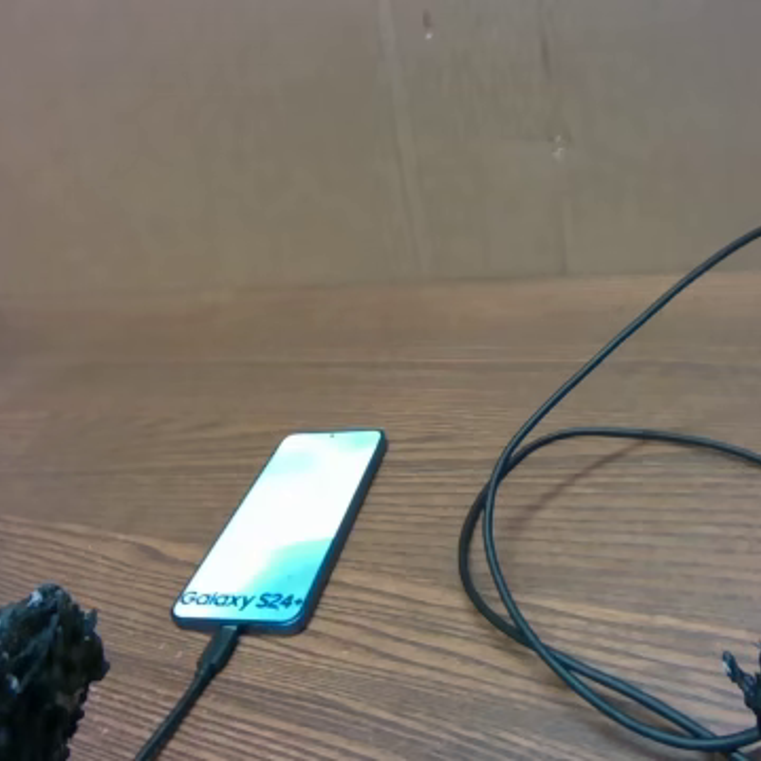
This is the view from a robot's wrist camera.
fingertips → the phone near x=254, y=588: 27.7 cm.
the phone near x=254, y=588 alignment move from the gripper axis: 9.2 cm left, 17.0 cm down.
